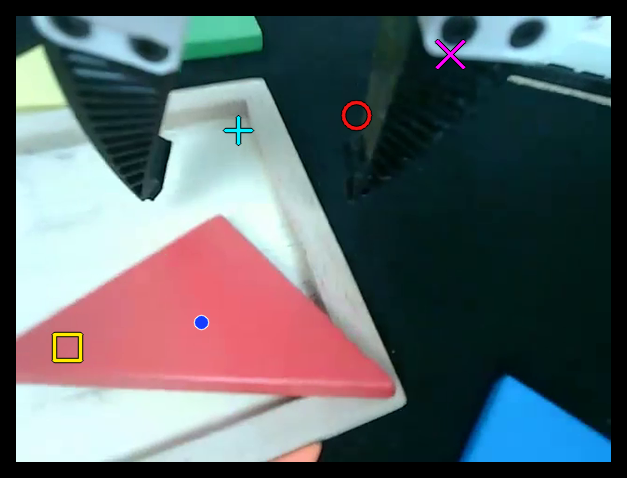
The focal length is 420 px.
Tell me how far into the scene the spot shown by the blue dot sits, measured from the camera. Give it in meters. 0.110
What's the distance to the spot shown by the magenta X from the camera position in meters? 0.077
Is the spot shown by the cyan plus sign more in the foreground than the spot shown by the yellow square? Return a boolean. False
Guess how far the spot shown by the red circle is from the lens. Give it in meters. 0.163
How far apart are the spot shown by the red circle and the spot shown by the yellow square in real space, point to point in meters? 0.122
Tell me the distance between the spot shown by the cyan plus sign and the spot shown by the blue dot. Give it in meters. 0.076
